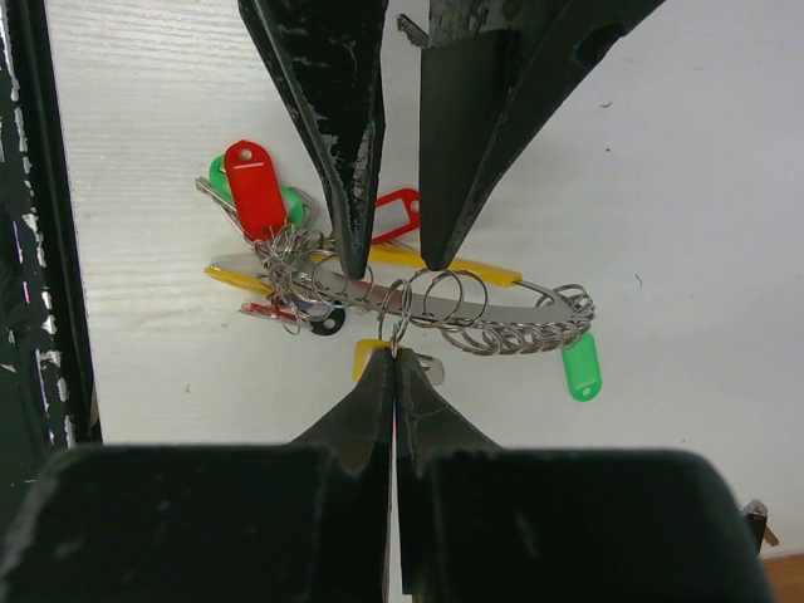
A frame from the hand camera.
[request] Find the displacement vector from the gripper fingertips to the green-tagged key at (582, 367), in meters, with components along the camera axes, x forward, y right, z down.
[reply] (0.150, 0.112, 0.023)
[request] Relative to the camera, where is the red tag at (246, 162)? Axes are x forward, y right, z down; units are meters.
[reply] (0.228, -0.072, -0.066)
